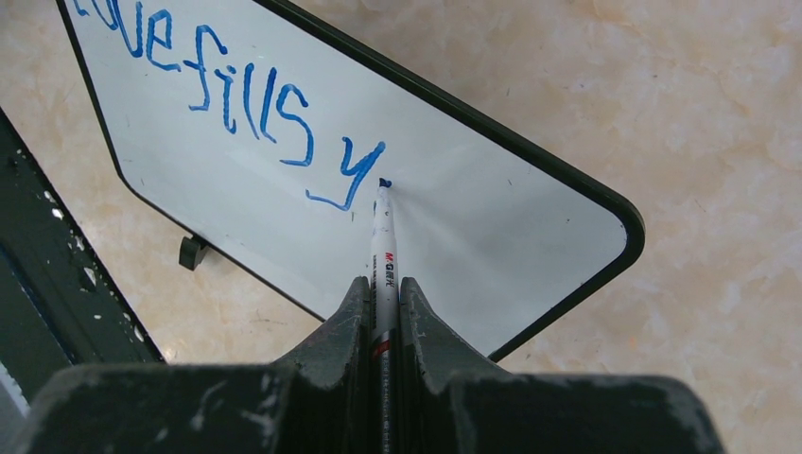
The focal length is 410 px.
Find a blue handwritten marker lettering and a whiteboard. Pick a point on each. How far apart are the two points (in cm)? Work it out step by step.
Blue handwritten marker lettering: pixel (204, 28), depth ≈ 17.7 cm
Whiteboard: pixel (260, 115), depth ≈ 19.6 cm
Offset in the image plane ≈ 3.8 cm
Depth offset = 19.6 − 17.7 = 1.9 cm
Total distance = √(offset in the image plane² + depth offset²) = √(3.8² + 1.9²) = 4.2 cm
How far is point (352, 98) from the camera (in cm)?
16.5
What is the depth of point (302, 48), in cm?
16.1
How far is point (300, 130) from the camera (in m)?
0.190
